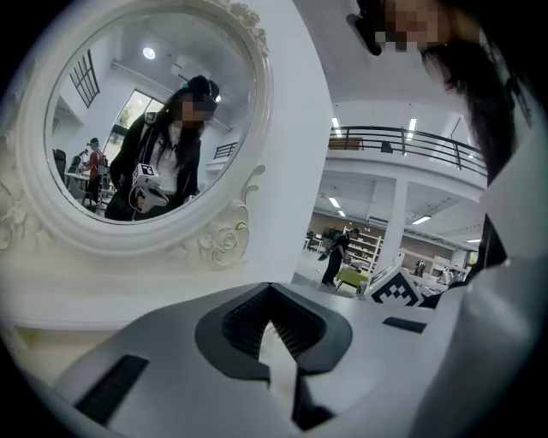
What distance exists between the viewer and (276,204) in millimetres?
486

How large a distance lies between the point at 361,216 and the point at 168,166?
18.635 ft

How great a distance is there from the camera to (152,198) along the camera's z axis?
7.91 inches

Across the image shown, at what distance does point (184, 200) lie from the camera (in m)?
0.246

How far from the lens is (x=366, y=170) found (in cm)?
215.6

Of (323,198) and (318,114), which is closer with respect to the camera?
(318,114)

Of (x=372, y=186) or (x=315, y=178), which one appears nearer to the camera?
(x=315, y=178)

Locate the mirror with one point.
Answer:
(145,128)

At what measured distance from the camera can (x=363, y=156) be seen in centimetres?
215.7

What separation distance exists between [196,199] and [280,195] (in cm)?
31.0

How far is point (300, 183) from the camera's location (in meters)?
0.607

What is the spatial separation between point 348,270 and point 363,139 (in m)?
3.168

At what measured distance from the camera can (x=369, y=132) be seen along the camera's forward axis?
2.407m

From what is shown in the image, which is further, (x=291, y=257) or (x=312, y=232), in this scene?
(x=312, y=232)

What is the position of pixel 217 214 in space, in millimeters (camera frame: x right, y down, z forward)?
(-127, -10, 289)

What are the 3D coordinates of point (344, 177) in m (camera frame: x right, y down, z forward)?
(1.727, -0.979, 2.756)

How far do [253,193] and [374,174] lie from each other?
278.7 centimetres

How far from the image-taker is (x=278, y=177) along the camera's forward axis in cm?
45.2
